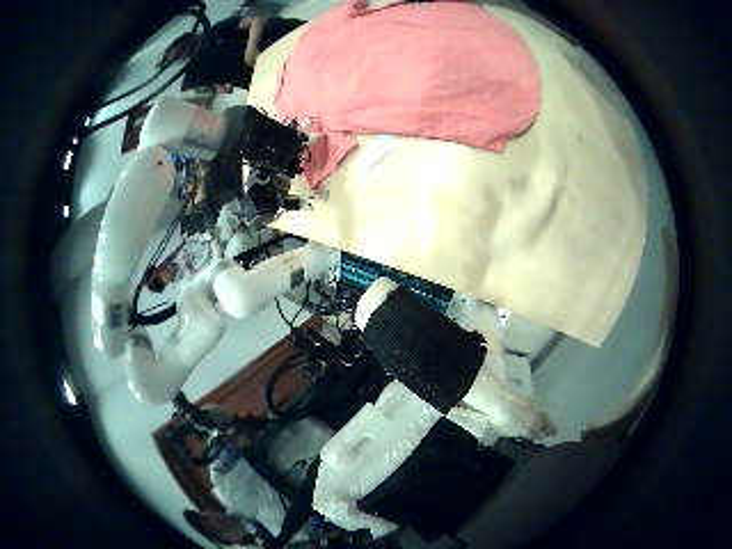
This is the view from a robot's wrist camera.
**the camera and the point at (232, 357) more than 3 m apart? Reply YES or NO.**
NO

